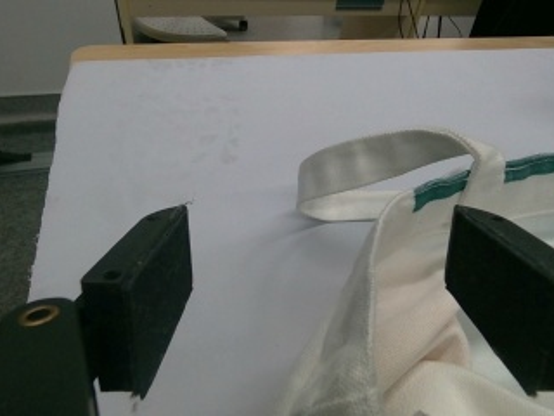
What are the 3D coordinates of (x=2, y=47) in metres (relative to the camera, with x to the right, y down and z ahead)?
(-0.850, -0.496, 1.164)

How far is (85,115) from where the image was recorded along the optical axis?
0.998ft

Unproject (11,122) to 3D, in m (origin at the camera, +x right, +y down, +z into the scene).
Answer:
(-0.898, -0.289, 1.269)

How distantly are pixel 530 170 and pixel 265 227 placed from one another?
14.3 cm

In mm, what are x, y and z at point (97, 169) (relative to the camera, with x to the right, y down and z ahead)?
(-123, -27, 259)

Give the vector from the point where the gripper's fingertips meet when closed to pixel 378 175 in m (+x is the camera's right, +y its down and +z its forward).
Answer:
(0.039, -0.023, 0.071)

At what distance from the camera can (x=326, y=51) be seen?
0.465m

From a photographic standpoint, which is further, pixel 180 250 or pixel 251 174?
pixel 251 174

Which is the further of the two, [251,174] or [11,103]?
[11,103]

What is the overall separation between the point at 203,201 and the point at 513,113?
0.333 meters

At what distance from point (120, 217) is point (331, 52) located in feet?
1.122

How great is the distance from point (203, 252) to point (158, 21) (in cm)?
181.2

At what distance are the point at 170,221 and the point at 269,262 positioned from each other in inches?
5.19

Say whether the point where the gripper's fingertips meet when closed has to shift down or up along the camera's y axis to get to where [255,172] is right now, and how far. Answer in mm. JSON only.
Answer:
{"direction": "up", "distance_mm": 33}

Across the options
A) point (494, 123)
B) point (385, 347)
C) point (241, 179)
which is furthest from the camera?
point (494, 123)

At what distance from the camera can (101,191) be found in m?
0.244

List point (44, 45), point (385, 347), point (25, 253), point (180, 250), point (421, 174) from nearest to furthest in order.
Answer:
point (180, 250)
point (385, 347)
point (421, 174)
point (25, 253)
point (44, 45)

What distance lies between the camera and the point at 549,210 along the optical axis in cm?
19.2

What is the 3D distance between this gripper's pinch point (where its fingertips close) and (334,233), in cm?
12.7

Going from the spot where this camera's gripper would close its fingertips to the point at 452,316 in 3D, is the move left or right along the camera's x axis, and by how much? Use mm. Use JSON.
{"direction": "right", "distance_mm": 64}

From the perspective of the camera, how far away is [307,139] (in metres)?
0.310

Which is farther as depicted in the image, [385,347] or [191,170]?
[191,170]

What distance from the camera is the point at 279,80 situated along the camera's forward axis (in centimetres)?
38.1

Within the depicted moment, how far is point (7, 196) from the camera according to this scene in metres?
1.049

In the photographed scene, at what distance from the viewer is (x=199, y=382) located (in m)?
0.165

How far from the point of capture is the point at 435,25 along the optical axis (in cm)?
165.9

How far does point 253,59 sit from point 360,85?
12.0 centimetres
